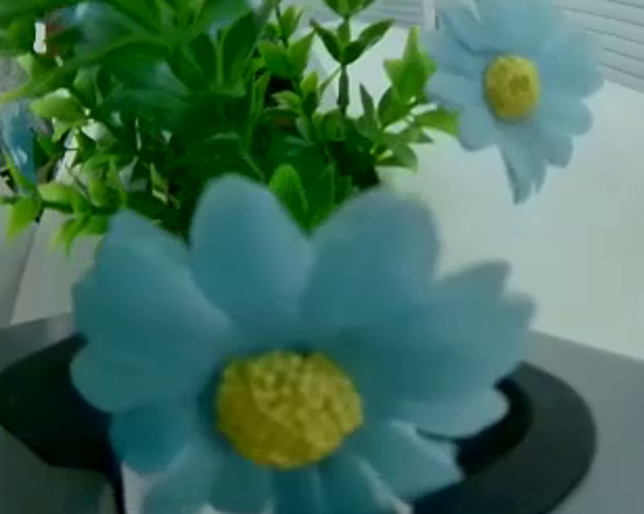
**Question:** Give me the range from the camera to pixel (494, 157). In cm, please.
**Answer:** Around 22 cm.

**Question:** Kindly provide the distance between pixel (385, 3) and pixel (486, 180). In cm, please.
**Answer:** Around 67 cm.

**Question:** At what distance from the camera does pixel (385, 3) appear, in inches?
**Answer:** Around 23 in.

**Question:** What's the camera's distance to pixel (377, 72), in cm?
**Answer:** Around 35 cm.

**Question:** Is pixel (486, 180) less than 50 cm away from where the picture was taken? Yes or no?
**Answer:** Yes.

